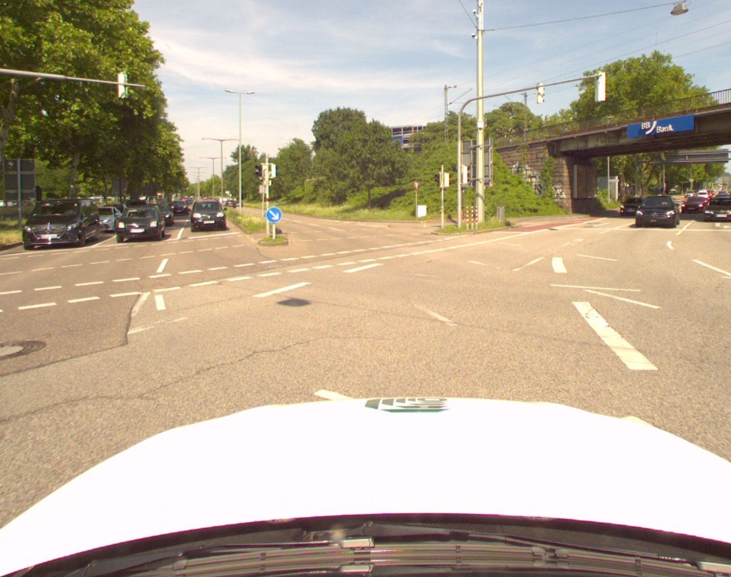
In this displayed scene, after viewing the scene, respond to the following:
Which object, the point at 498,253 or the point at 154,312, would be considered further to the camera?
the point at 498,253

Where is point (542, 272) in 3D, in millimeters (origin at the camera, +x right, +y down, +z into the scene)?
(3685, -328, 10295)

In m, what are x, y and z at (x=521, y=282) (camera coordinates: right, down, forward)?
(2.91, -0.12, 9.24)

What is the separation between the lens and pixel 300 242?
1953 centimetres

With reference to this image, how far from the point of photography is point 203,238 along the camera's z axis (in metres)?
22.2

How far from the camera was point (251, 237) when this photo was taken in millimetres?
22248

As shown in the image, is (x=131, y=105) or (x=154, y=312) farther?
(x=131, y=105)

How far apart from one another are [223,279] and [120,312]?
9.89ft

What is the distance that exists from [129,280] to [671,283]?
10.8 metres

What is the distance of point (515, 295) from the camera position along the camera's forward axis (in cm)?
801

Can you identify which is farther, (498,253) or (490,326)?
(498,253)

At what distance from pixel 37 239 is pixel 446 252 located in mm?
15033

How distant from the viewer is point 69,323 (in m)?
7.45

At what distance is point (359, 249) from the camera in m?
16.1

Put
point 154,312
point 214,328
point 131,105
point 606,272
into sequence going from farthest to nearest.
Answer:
point 131,105 → point 606,272 → point 154,312 → point 214,328

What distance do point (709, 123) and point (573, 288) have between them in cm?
2726

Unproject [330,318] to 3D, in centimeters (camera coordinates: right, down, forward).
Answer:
(-45, 37, 697)

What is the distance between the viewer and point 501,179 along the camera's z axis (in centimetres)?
4253

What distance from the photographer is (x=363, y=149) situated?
42041mm

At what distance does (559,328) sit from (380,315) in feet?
7.61

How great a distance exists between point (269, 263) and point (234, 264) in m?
0.89

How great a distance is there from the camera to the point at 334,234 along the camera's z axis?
2333 centimetres

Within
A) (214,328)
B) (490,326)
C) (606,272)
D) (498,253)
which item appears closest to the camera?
(490,326)
